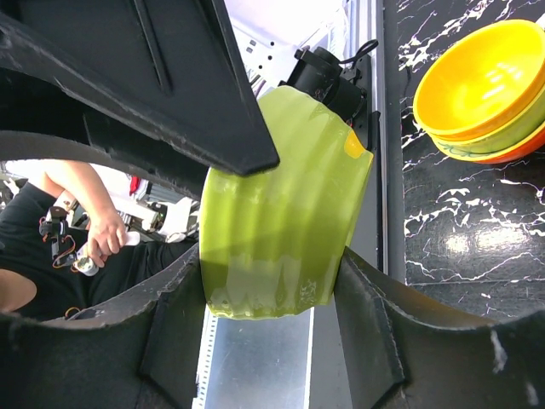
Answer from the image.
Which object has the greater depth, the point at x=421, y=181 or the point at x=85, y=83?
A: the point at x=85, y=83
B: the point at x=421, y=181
B
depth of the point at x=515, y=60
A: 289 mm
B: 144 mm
A
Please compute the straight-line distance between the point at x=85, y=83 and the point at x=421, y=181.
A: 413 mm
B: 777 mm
A
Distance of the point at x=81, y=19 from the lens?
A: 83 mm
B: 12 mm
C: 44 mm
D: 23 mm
A
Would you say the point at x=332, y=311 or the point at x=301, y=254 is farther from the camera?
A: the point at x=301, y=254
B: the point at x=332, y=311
B
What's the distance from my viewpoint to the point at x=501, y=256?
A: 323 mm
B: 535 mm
A
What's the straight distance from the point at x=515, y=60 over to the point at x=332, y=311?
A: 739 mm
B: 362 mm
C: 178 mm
B
